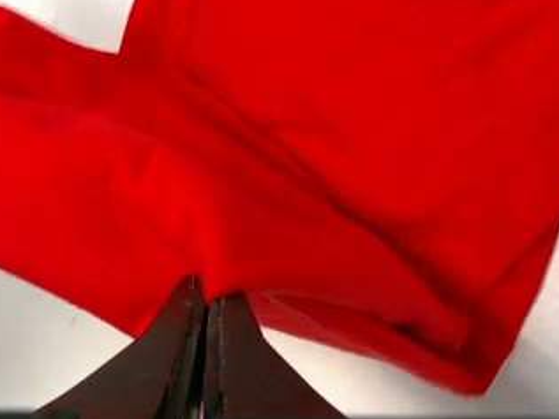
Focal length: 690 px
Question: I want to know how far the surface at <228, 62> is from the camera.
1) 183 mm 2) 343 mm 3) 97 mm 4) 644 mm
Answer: 2

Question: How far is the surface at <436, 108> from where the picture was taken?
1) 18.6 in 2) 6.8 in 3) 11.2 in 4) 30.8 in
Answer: 3

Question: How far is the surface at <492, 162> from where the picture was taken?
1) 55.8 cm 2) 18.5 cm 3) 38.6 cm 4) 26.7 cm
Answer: 4

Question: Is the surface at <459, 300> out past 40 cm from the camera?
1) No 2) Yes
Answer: 1

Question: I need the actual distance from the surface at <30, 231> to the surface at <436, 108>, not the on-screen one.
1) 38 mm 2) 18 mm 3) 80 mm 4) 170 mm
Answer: 4

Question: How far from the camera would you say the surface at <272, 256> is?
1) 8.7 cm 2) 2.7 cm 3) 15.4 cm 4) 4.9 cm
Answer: 3

